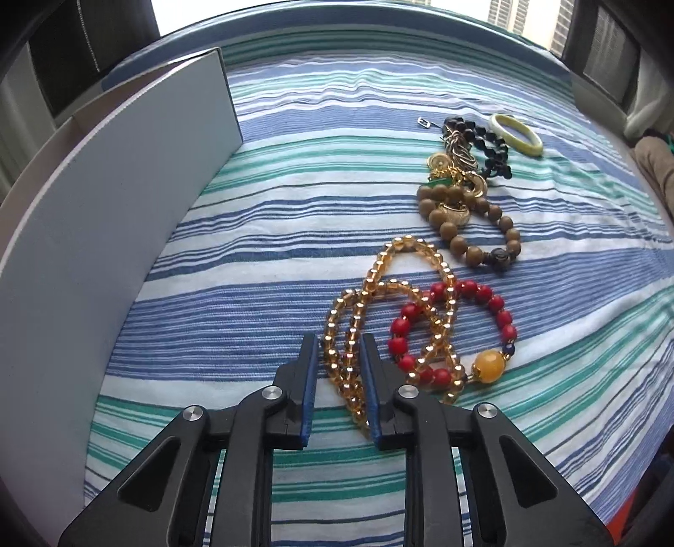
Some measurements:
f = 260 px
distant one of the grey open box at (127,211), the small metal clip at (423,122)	The small metal clip
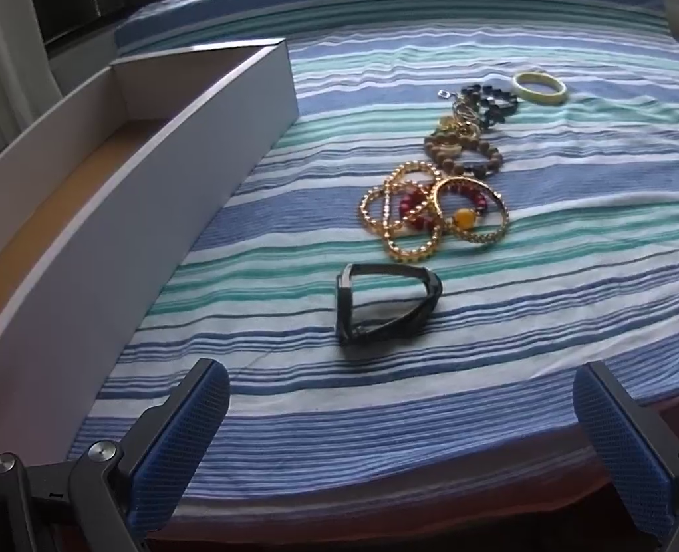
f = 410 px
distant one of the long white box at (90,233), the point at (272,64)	The point at (272,64)
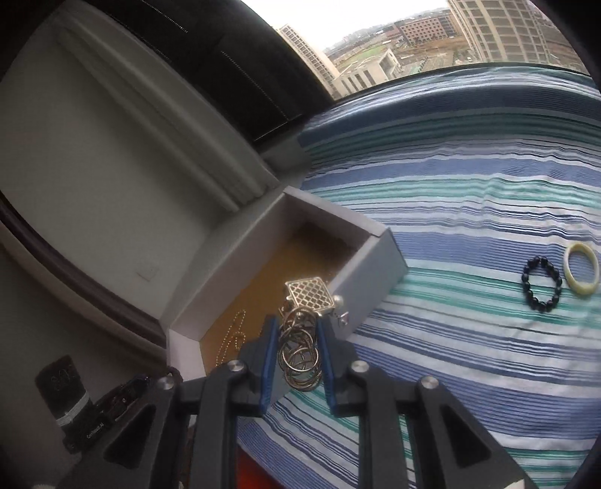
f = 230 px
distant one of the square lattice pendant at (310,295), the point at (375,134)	The point at (375,134)
